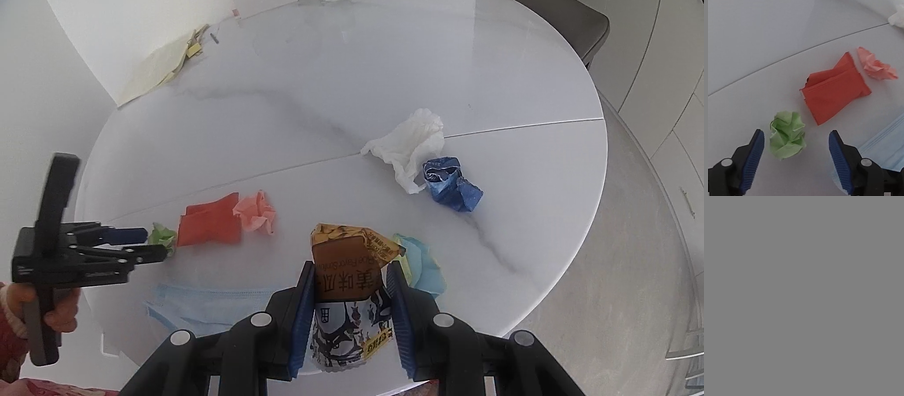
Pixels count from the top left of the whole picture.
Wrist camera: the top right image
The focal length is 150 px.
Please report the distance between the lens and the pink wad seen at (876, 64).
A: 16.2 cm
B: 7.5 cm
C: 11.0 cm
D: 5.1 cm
A
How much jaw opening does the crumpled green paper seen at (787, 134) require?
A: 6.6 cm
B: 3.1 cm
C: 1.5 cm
B
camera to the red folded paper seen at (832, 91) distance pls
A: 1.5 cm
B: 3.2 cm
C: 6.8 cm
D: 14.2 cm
D
